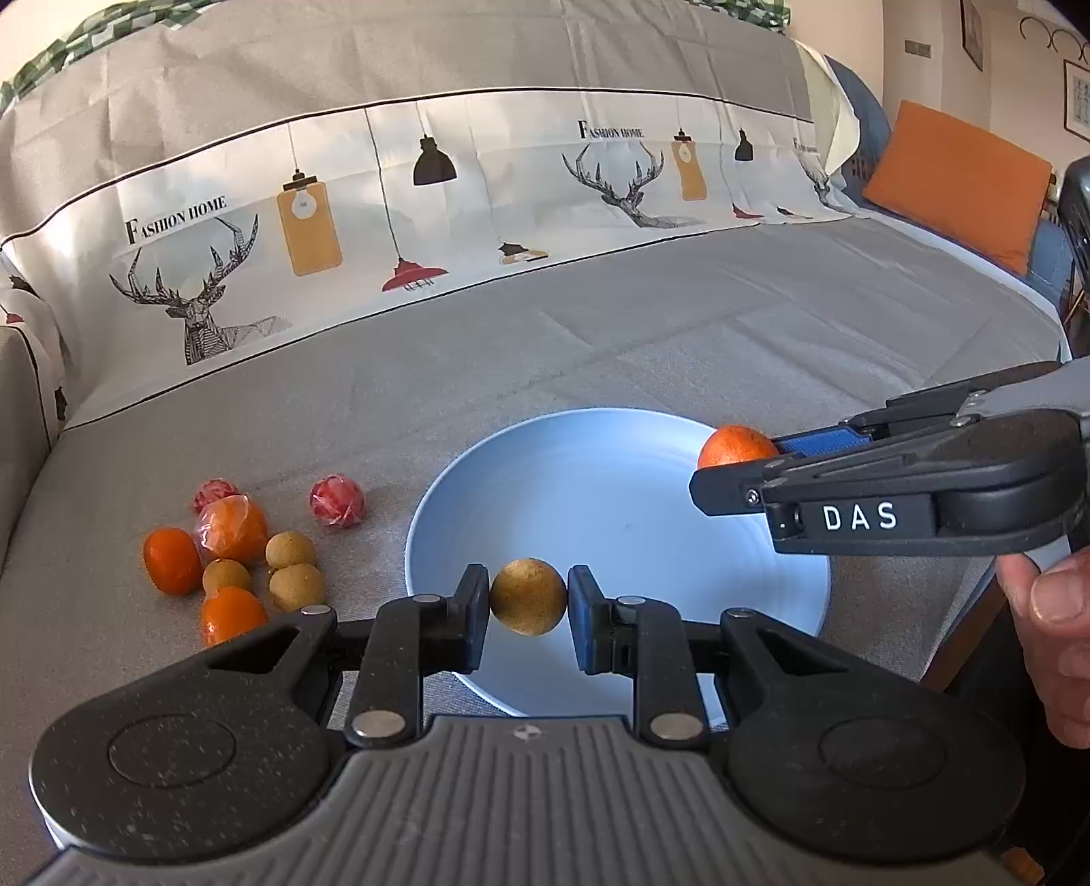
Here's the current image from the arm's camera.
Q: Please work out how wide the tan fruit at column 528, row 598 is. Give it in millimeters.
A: Around 22 mm.
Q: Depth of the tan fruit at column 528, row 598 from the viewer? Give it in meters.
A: Around 0.14 m.
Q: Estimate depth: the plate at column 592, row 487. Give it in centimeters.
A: Around 28 cm.
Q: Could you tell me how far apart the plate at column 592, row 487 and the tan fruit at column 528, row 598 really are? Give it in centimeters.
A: Around 15 cm.
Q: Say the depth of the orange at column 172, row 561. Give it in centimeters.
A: Around 21 cm.
